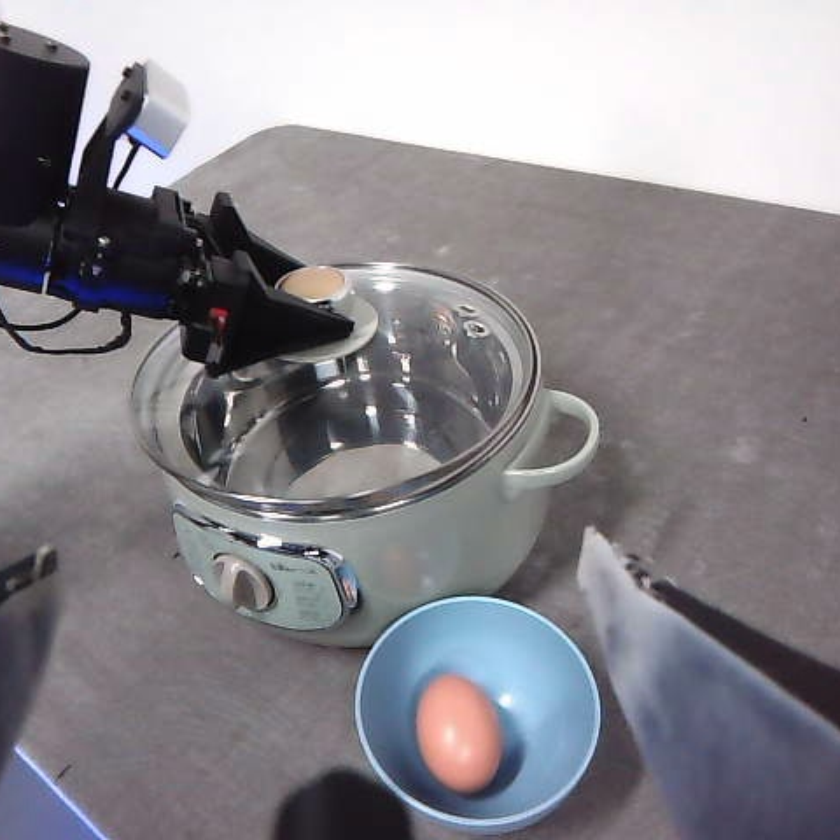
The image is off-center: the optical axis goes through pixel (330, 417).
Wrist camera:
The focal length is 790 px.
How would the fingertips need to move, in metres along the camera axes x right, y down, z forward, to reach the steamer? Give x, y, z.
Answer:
(0.068, 0.041, 0.288)
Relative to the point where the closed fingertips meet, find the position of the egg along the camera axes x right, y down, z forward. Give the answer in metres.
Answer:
(0.066, 0.132, 0.265)
